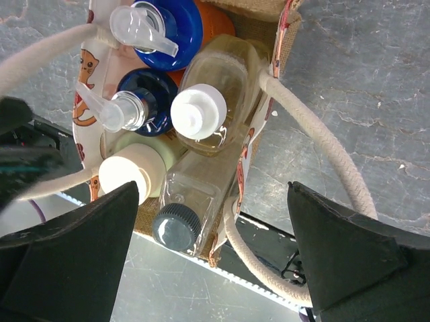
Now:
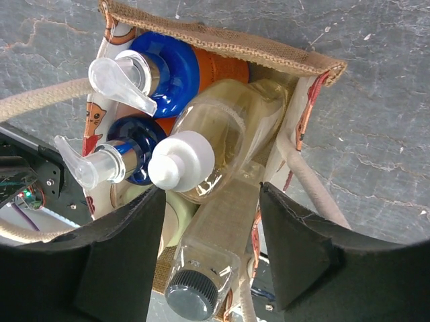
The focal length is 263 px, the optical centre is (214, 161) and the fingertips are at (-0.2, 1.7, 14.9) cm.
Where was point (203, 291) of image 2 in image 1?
[186, 218]
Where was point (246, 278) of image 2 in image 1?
[230, 215]
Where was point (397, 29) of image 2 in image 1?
out of view
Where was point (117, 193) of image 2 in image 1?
[106, 146]
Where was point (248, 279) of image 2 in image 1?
[233, 215]
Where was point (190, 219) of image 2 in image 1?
[176, 162]
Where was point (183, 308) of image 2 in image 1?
[168, 237]
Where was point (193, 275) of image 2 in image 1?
[177, 206]
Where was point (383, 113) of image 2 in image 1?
[361, 68]
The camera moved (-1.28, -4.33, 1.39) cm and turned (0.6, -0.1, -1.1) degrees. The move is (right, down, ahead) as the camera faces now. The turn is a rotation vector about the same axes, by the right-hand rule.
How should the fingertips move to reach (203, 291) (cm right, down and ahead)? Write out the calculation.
In image 1: (186, 218)
Lens distortion: small
With the camera's turn undone = (186, 218) rotated by (-0.6, 0.1, 1.1) degrees = (185, 220)
Parallax in y = 220 - 291 = -71 px
Pixels from centre = 220 - 161 = 59 px
Depth = (focal length * move down - pixels from centre * move ahead) / parallax = (263 * (-4.33) - 59 * 1.39) / (-71) = (-1138.79 - 82.01) / (-71) = -1220.8 / (-71) = 17.2 cm
Right of the camera = (x - centre x) * depth / focal length = (203 - 214) * 17.2 / 263 = -0.7 cm
Down from the camera = (y - centre y) * depth / focal length = (291 - 161) * 17.2 / 263 = 8.5 cm
From the fingertips = (right, down, depth) - fingertips = (-0.7, 8.5, 17.2) - (-0.2, 1.7, 14.9) = (-0.5, 6.8, 2.3) cm
Is that point where the fingertips would close? no
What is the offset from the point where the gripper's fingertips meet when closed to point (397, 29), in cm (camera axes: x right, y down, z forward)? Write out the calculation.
In image 1: out of view, so can't triangulate
Depth ~ 23.2 cm
Right of the camera ~ 16.3 cm
Down from the camera ~ -11.9 cm
From the fingertips = (right, down, depth) - fingertips = (16.3, -11.9, 23.2) - (-0.2, 1.7, 14.9) = (16.5, -13.6, 8.3) cm
Is that point where the fingertips would close? no
